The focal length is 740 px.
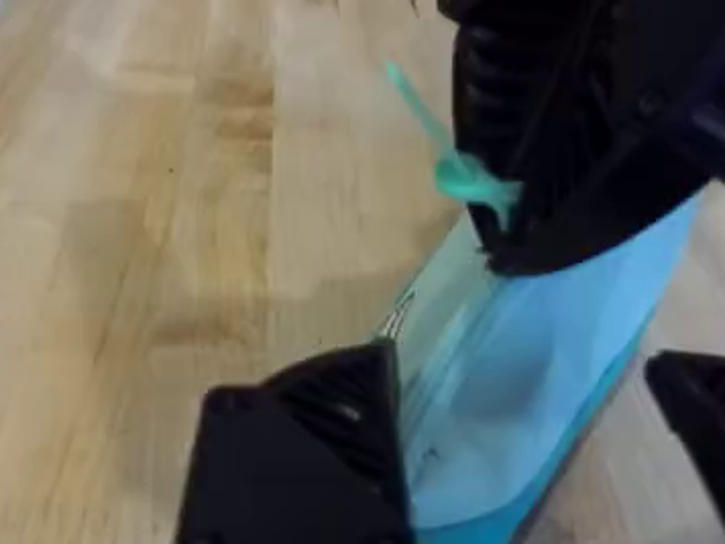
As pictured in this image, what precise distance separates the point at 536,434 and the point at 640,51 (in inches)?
5.51

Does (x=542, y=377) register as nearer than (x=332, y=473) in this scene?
No

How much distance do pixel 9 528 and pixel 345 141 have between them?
26.8 centimetres

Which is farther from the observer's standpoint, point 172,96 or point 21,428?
point 172,96

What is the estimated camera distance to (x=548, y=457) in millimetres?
249

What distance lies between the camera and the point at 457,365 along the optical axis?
0.20 metres

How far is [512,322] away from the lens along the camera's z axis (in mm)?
211

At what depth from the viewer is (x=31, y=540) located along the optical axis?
235mm

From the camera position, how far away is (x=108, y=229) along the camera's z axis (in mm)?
343

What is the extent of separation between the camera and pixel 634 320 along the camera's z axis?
10.89 inches

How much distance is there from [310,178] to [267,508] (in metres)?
0.28

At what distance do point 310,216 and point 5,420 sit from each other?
170 mm

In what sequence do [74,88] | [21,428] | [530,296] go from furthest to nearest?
[74,88] > [21,428] > [530,296]

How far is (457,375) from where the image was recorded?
0.21 m

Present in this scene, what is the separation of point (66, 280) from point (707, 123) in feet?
0.87

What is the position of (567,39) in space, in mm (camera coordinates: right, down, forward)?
(47, -53, 171)

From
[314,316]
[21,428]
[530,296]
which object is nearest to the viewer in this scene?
[530,296]

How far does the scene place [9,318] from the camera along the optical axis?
297mm

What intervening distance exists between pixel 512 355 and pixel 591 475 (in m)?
0.10

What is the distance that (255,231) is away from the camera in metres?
0.36

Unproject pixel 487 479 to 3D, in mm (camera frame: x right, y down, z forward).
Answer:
(39, 64, 228)

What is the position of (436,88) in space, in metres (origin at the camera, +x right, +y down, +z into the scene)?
(0.049, -0.120, 0.489)
